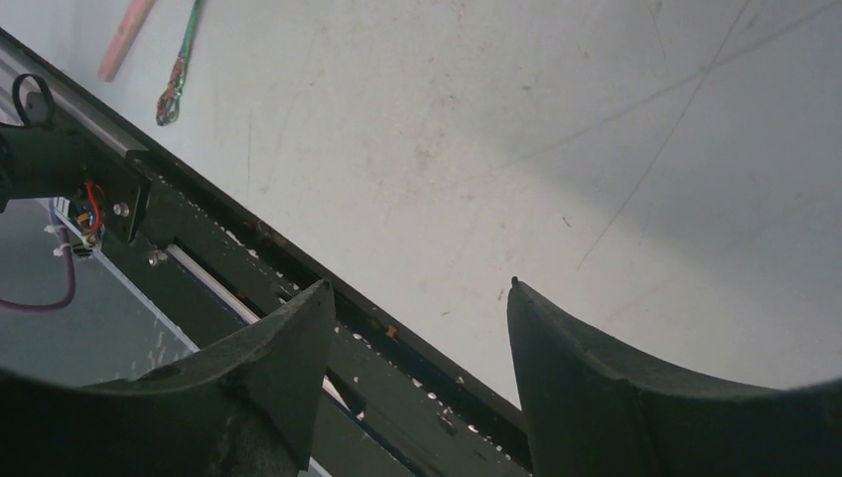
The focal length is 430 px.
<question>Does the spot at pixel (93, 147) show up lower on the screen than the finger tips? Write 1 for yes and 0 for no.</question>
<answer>0</answer>
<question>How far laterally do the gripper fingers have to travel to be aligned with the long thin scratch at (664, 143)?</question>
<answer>11.9 centimetres to the right</answer>
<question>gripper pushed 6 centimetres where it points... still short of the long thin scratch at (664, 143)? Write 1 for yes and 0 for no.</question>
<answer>1</answer>
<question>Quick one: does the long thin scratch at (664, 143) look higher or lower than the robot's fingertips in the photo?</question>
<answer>higher</answer>
